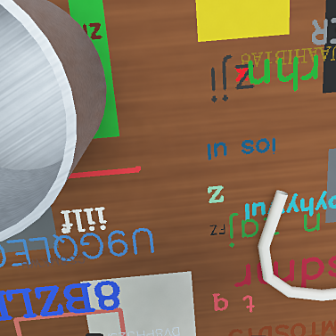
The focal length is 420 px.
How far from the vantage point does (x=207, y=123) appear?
8.44 inches

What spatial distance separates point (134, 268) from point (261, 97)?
4.60 inches

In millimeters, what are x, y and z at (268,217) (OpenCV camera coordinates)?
(55, 27, 226)

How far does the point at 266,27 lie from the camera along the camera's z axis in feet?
0.662

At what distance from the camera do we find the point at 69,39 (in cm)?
15.2

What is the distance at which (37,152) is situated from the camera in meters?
0.212

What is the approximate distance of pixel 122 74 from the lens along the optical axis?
20.6 cm

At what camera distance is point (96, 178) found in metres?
0.221

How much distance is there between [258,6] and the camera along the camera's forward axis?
199 millimetres

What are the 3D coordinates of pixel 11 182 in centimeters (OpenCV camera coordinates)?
(-7.3, 0.7, 19.6)

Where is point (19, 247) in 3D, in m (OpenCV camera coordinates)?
(-0.082, 0.044, 0.231)

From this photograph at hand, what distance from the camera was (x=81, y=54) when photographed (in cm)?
15.9

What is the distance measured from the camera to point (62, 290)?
0.240m
